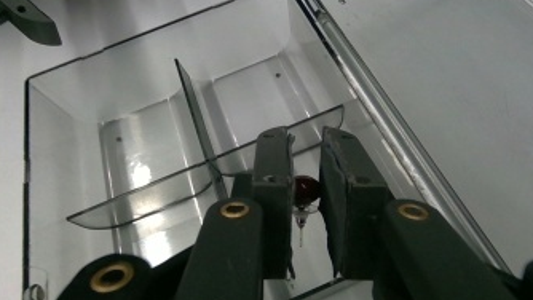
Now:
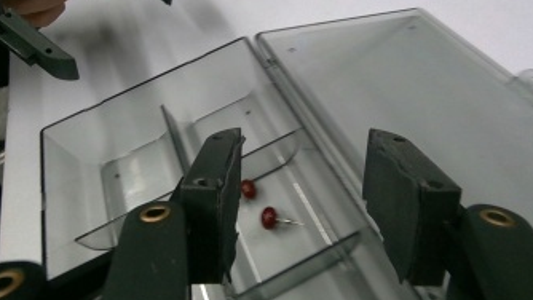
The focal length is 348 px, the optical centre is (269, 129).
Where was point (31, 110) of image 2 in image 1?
[16, 53]
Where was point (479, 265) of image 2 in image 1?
on the gripper
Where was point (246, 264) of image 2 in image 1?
hidden
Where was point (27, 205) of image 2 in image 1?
[13, 165]
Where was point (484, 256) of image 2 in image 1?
on the gripper
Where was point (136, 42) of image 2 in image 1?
out of view
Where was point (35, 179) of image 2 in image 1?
[22, 135]
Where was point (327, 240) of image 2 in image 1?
hidden
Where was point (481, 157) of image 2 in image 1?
out of view
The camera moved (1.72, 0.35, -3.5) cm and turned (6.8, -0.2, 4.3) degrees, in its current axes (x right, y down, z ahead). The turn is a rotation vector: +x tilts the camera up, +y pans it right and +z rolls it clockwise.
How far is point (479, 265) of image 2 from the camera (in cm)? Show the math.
Match in image 1: it moves with the camera, so can't triangulate
Depth by eye ≈ 5.6 cm
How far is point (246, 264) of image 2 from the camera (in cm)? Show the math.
Match in image 1: hidden, so can't triangulate
Depth by eye ≈ 16.7 cm
